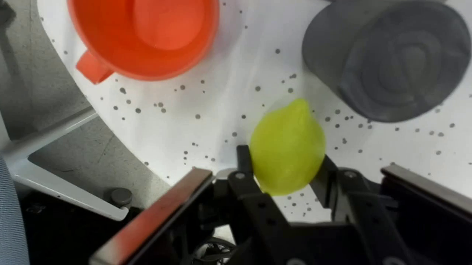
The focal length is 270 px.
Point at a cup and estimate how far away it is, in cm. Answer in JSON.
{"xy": [148, 37], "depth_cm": 14.2}
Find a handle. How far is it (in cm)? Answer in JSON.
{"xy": [94, 70], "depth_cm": 12.4}
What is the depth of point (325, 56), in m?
0.11
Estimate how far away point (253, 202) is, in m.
0.10
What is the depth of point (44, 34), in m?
0.65
